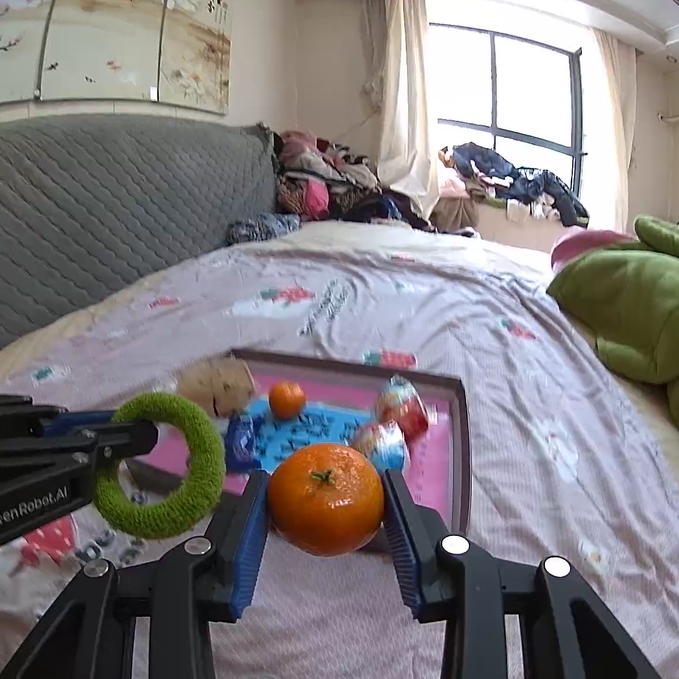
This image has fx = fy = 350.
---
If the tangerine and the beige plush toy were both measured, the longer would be the beige plush toy.
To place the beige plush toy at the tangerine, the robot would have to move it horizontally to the right in the image.
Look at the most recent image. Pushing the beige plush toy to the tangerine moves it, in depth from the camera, closer
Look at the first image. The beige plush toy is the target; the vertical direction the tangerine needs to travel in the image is up.
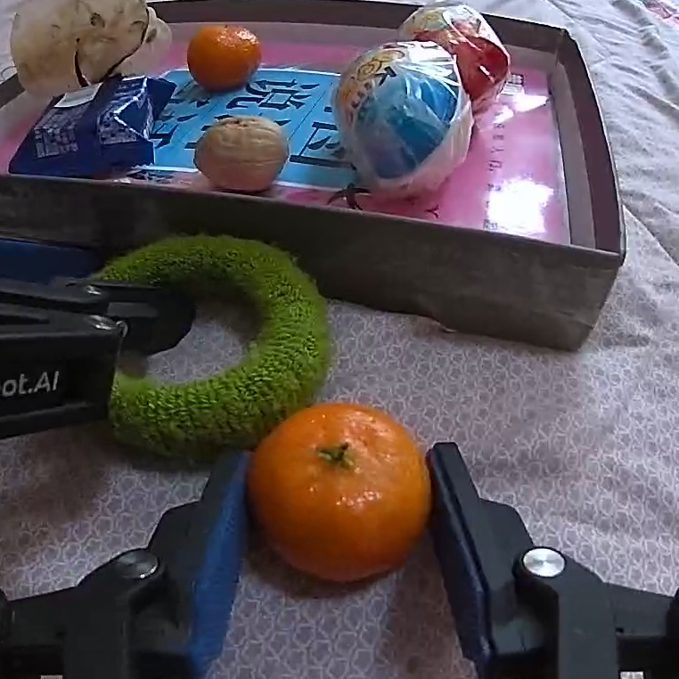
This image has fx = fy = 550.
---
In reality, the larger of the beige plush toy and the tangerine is the beige plush toy.
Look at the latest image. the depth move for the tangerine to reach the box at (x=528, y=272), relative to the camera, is farther
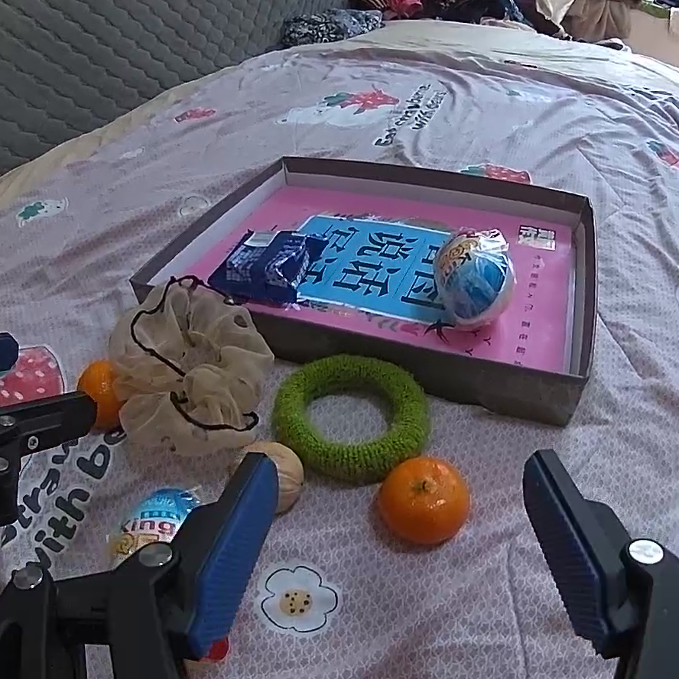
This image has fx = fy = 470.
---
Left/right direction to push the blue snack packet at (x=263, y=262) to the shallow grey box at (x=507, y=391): right.
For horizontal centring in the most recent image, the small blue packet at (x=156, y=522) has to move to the right.
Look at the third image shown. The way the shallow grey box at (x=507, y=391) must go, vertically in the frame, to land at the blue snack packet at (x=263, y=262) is up.
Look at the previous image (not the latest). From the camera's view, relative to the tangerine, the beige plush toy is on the left.
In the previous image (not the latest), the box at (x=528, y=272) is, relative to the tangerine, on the right.
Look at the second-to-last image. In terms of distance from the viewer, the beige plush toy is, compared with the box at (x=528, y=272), farther.
